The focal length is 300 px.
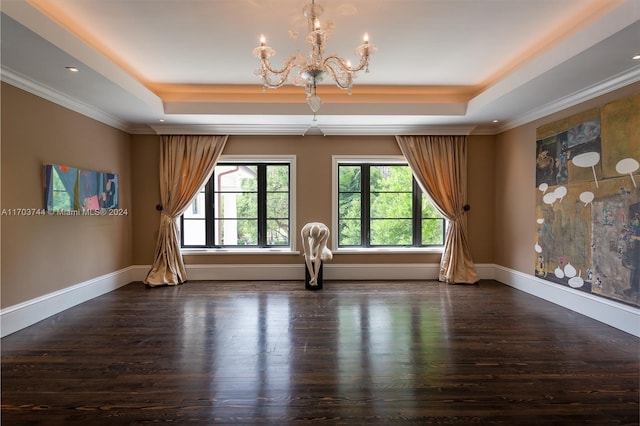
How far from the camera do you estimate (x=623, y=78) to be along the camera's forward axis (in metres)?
3.05

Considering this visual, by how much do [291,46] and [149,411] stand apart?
341 cm

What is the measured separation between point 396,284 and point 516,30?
366 cm

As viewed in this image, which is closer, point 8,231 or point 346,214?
point 8,231

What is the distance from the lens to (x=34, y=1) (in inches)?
98.0

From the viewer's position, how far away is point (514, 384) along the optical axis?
2.19 metres

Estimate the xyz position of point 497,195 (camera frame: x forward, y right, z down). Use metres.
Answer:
(5.19, 3.10, -0.31)

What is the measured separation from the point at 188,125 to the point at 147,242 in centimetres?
214

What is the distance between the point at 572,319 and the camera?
11.2 ft

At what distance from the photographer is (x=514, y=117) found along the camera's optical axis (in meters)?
4.57

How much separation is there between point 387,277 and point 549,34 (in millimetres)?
3875

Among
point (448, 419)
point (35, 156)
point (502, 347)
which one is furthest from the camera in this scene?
point (35, 156)

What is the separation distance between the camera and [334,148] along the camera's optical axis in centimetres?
521

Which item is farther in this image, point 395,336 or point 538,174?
point 538,174

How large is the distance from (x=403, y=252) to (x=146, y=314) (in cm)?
398

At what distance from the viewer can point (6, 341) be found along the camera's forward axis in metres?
2.86

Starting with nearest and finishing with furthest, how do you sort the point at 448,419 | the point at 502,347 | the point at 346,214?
the point at 448,419
the point at 502,347
the point at 346,214

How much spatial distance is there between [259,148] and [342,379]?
156 inches

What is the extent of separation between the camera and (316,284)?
470 centimetres

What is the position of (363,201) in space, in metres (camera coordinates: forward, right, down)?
(5.38, 0.79, -0.21)

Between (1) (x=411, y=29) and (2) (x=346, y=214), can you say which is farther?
(2) (x=346, y=214)

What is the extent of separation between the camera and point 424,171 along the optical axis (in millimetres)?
5145

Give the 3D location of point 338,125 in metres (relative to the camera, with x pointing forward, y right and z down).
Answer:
(4.95, 0.31, -1.46)
